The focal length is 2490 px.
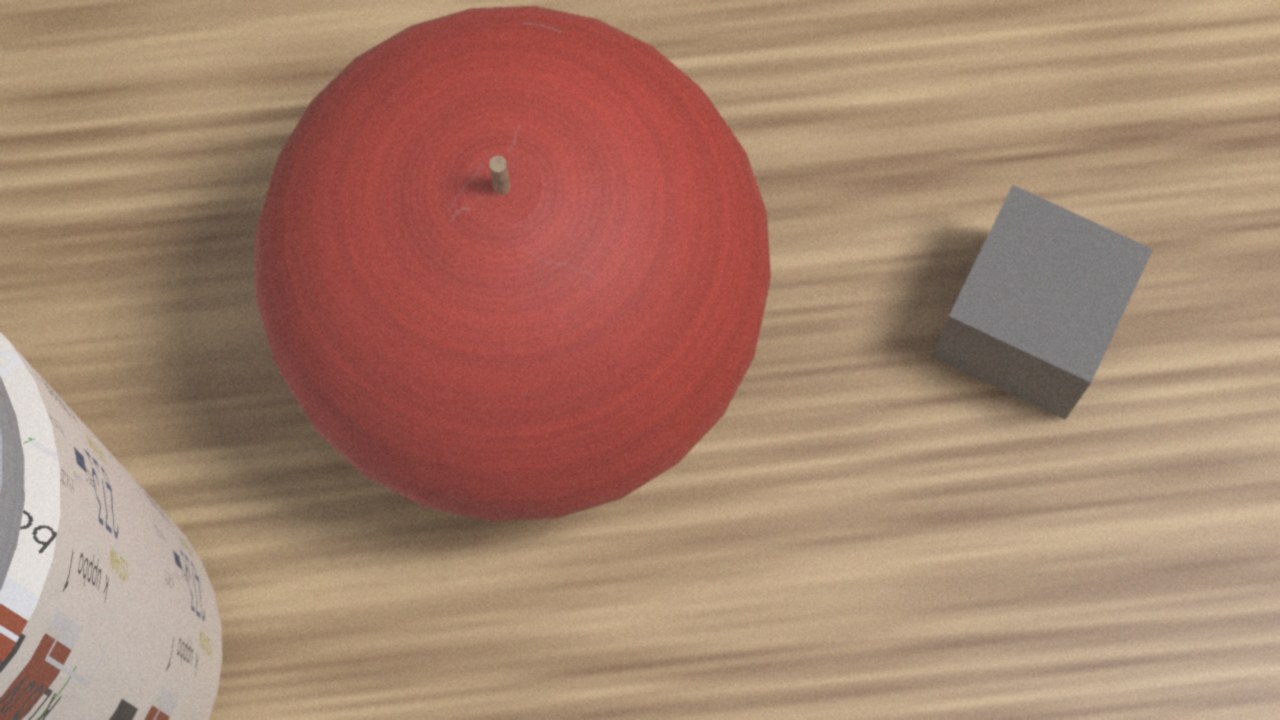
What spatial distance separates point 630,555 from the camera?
0.434 meters

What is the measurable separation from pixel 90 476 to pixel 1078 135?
0.679ft

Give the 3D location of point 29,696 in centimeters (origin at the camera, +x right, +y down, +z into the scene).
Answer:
(-7.8, 4.3, 31.8)

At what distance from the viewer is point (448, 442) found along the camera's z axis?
37.8cm

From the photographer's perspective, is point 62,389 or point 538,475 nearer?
point 538,475

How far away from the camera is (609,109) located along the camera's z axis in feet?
1.240

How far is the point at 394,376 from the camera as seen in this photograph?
1.228 ft

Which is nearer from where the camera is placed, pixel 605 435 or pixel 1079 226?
pixel 605 435

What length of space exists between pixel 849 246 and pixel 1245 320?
0.236 ft

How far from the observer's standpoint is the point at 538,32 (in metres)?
0.387

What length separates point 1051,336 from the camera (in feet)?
1.370

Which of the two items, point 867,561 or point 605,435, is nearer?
point 605,435

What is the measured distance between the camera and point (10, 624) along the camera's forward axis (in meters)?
0.299

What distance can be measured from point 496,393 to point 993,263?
9.7 centimetres

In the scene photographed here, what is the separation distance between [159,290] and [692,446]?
10.8 cm

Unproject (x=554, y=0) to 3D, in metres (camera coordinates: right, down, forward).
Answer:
(-0.016, -0.067, 0.462)

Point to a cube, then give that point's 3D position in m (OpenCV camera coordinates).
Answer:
(1041, 302), at (0.068, -0.010, 0.419)

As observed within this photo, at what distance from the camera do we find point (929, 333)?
1.460 ft
